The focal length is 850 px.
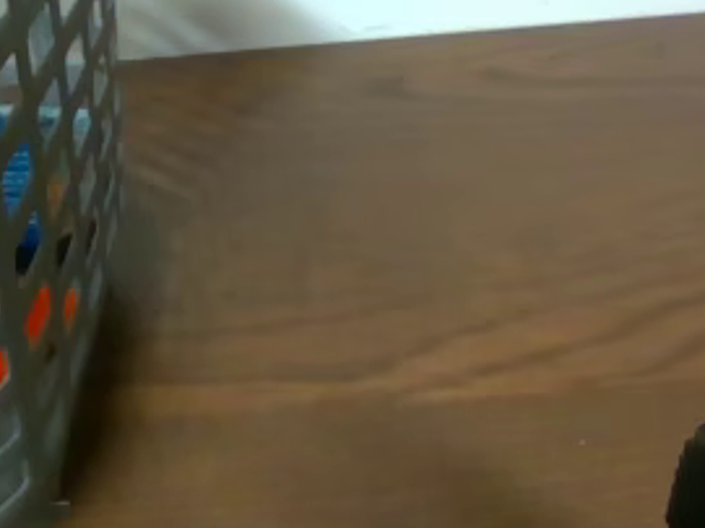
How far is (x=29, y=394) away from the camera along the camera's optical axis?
0.237 meters

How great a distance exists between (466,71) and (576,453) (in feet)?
1.048

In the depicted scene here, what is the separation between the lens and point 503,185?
18.18 inches

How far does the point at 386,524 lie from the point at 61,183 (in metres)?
0.157

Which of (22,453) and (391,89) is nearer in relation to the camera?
(22,453)

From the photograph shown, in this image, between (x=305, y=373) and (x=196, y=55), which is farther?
(x=196, y=55)

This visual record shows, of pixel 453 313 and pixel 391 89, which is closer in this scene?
pixel 453 313

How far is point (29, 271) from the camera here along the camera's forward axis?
8.78 inches

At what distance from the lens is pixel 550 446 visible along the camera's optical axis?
325 mm

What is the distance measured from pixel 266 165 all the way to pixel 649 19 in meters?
0.330

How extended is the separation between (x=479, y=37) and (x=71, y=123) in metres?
0.416

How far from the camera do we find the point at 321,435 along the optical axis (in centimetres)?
32.6

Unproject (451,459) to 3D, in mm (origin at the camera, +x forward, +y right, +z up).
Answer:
(319, 34, -70)

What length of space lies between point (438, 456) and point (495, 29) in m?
0.400

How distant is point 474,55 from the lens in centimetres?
59.2

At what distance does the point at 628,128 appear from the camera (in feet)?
1.669

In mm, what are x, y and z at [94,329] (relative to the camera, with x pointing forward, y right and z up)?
(343, -107, -27)

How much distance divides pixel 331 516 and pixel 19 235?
15.0cm

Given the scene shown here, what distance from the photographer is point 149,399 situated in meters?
0.339

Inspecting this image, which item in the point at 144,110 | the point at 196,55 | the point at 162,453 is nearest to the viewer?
the point at 162,453

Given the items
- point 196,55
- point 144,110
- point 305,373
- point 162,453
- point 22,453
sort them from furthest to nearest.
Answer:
point 196,55 > point 144,110 > point 305,373 > point 162,453 > point 22,453

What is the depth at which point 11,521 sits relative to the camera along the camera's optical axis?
0.248m

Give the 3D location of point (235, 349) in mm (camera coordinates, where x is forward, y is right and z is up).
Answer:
(361, -51, -36)
